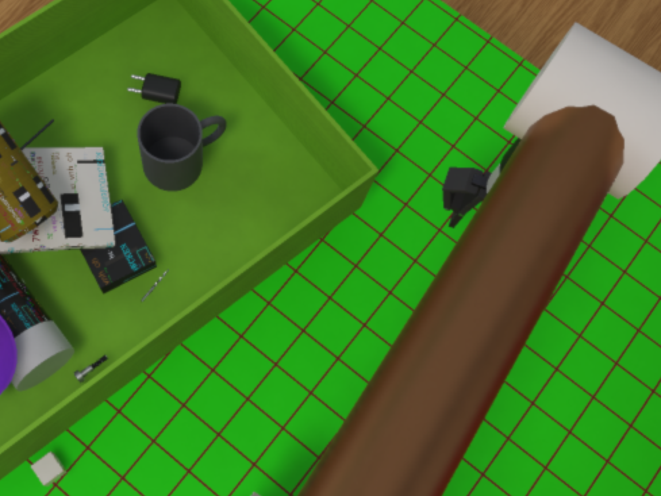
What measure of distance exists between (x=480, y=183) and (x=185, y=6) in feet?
1.690

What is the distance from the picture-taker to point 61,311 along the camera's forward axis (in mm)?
995

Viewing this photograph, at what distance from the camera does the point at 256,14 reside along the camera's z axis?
3.800ft

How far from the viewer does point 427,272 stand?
3.538 ft

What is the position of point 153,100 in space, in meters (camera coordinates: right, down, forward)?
(-0.227, -0.189, 1.085)

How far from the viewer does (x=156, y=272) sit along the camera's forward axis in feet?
3.366

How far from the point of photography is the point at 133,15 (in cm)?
112.8

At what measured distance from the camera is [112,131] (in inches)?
42.28

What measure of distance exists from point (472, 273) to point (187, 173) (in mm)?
550

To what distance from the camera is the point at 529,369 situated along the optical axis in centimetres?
105.8

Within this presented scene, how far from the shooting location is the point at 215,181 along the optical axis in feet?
3.518

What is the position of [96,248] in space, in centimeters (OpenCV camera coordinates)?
(-27.5, 0.0, 99.0)

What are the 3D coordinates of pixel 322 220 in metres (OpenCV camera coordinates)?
(-0.010, -0.031, 0.991)

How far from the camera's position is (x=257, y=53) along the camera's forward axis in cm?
103.5
